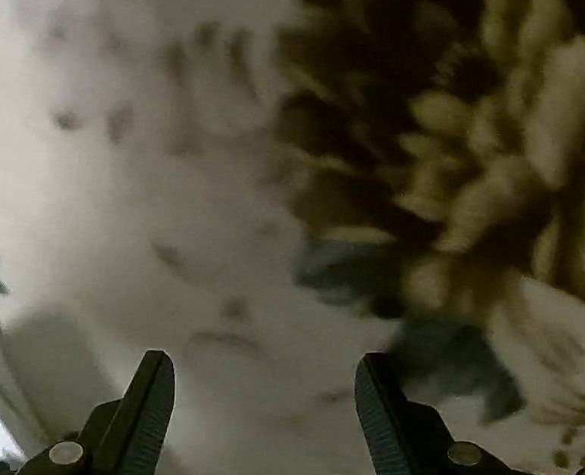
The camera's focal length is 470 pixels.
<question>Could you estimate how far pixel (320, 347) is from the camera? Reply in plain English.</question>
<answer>It's 4.3 inches away.</answer>
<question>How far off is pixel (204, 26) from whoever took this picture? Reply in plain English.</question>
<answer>I'd say 3.3 inches.</answer>
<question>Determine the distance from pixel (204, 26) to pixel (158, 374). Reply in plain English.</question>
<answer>Straight line: 3.0 inches.</answer>
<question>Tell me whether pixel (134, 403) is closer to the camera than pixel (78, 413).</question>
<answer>Yep.</answer>
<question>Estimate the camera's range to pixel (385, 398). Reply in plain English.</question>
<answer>Close to 3.8 inches.</answer>
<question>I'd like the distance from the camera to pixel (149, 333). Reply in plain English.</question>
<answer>Depth: 4.6 inches.</answer>
